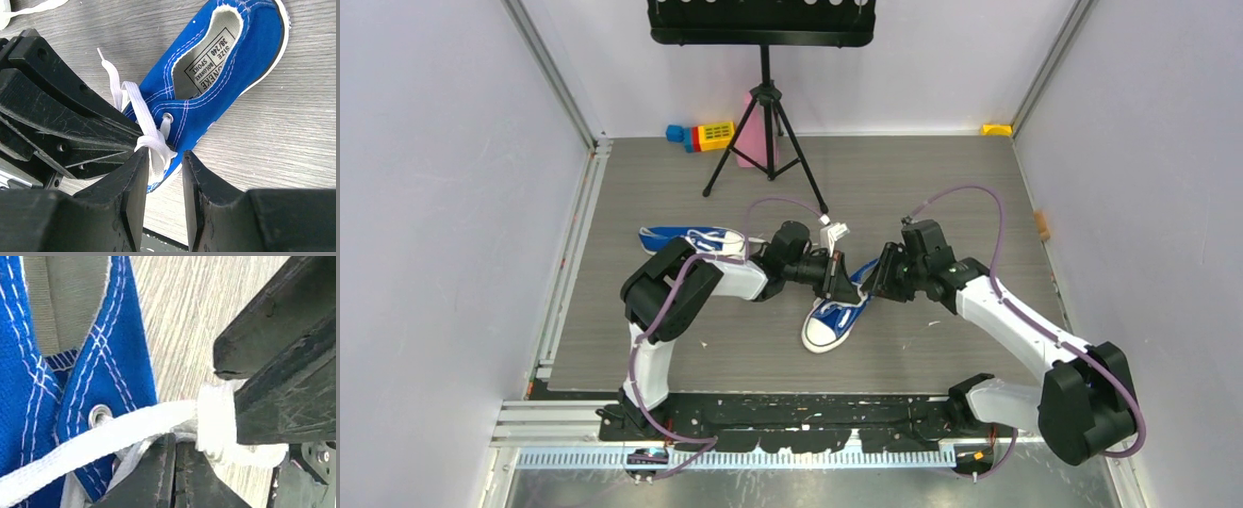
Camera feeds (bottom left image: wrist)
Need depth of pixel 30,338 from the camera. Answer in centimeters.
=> ~11.3 centimetres
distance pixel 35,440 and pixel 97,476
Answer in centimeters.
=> ~1.8 centimetres
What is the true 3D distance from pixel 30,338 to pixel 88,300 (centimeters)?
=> ~2.8 centimetres
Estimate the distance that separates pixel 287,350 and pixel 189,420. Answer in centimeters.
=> ~2.9 centimetres
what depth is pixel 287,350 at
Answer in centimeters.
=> ~11.0 centimetres
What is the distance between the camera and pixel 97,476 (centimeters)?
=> ~11.7 centimetres
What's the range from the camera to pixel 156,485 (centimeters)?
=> ~9.7 centimetres
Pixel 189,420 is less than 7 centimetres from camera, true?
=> No
